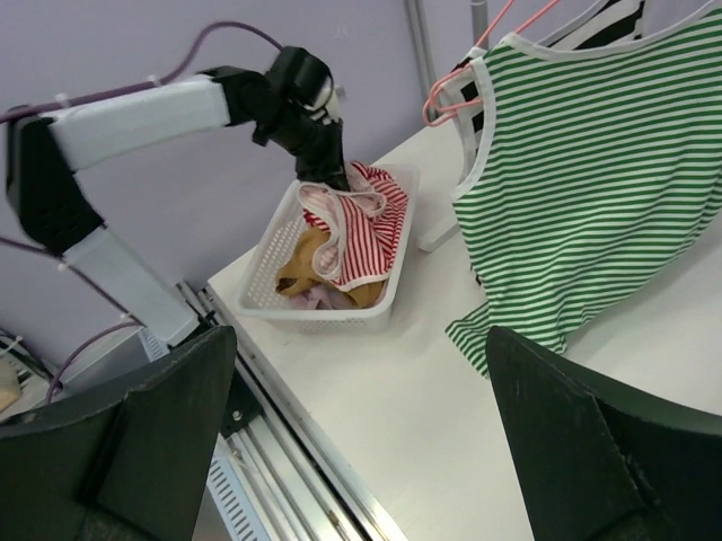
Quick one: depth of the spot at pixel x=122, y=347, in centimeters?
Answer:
85.3
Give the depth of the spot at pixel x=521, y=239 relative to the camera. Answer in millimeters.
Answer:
557
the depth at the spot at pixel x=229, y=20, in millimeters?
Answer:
753
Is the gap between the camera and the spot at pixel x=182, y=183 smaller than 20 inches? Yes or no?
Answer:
no
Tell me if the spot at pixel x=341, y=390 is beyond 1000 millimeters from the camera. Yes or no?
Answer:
no
